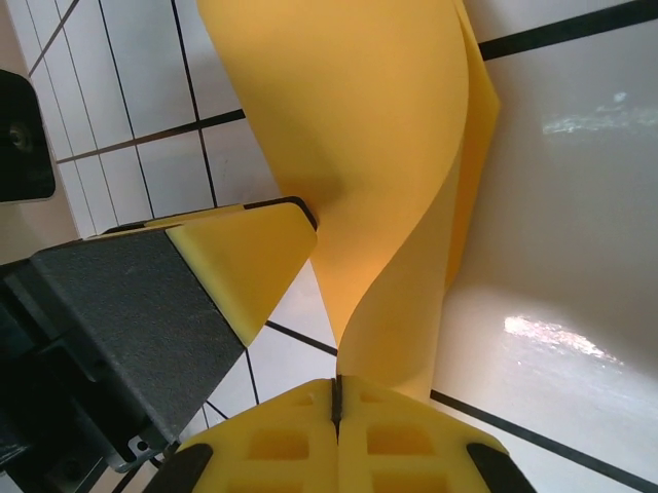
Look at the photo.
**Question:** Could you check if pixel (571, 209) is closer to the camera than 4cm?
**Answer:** no

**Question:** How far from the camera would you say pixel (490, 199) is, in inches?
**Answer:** about 4.0in

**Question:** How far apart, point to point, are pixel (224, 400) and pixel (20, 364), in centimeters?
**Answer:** about 19.9cm

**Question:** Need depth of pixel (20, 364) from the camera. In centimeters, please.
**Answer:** about 10.3cm

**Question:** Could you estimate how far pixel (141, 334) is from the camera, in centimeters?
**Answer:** about 9.9cm

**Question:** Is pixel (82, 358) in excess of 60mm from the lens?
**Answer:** yes

